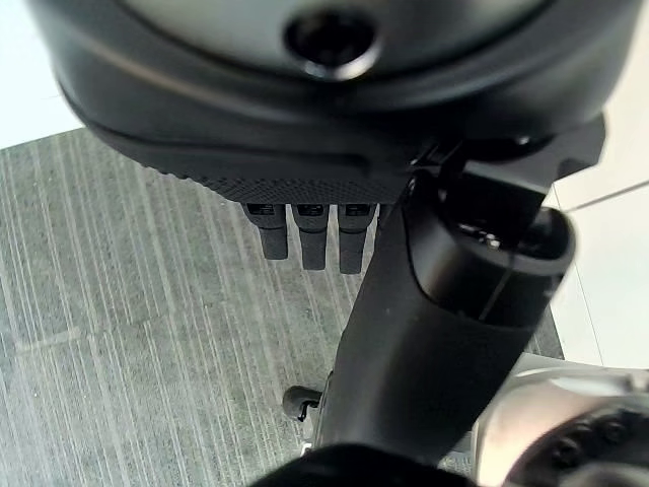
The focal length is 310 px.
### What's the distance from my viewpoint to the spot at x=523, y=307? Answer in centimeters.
That's 5.9 cm.

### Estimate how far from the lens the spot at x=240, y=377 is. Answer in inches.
About 23.6 in.

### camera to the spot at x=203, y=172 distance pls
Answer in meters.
0.069 m from the camera.

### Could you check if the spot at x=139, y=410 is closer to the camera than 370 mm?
nope

